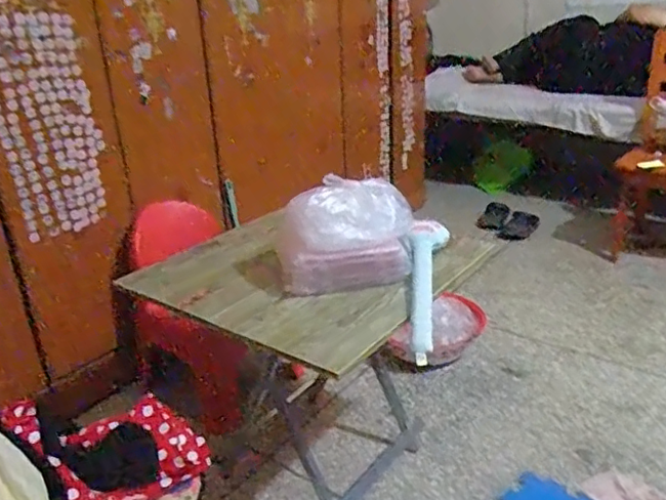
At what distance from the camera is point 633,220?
8.054ft

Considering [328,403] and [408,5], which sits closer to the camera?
[328,403]

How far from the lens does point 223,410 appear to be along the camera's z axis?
1.235m

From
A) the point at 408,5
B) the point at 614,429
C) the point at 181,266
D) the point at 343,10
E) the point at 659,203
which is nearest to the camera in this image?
the point at 181,266

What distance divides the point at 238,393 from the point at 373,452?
48.4 centimetres

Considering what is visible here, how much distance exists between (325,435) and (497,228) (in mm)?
1449

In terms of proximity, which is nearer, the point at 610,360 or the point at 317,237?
the point at 317,237

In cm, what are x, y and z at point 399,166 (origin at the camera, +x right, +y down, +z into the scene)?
(28.3, -35.8, 257.6)

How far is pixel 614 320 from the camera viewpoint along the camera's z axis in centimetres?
211.0

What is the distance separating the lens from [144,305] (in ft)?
3.554

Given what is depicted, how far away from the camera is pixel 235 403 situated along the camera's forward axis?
1.229 metres

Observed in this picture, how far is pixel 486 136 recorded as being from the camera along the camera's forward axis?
8.955ft

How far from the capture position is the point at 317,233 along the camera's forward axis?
3.725ft

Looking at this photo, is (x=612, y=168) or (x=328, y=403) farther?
(x=612, y=168)

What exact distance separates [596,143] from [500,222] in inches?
19.80

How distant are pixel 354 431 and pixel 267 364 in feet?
1.663

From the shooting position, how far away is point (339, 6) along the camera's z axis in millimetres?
1626

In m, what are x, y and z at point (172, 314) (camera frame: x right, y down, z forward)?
(-0.293, 0.117, 1.100)

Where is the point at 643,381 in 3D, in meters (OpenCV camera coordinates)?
(0.877, 0.371, 1.697)

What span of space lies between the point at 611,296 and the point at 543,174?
60.5 cm

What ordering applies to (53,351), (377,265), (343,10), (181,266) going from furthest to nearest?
(343,10) → (181,266) → (377,265) → (53,351)

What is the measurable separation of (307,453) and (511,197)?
1635mm

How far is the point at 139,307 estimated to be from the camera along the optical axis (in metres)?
1.056
